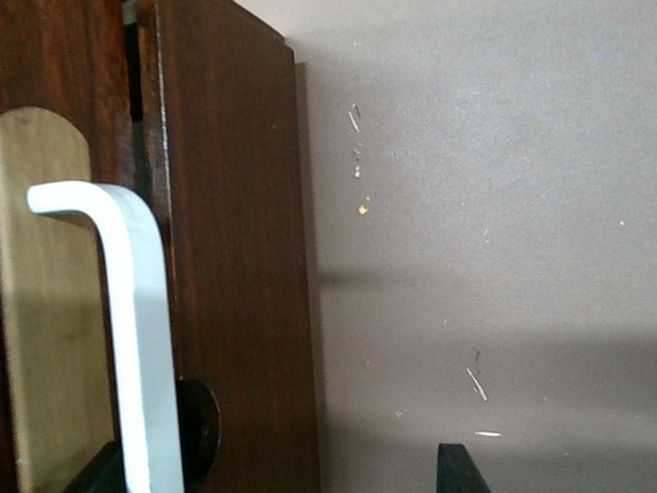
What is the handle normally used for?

It is normally gripped to pull something open or push it shut.

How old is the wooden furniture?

The photo doesn't show how old the furniture is, so I can't tell.

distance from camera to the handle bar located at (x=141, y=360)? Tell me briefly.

Roughly 12.2 cm.

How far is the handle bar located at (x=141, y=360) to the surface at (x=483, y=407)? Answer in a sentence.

I'd say 17.5 cm.

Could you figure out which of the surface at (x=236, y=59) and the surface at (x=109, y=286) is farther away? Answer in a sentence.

The surface at (x=236, y=59) sits farther back.

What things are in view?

A wooden piece of furniture with a curved handle, a plain greyish surface with small scraps and marks on it, and dark gripper tips at the bottom edge.

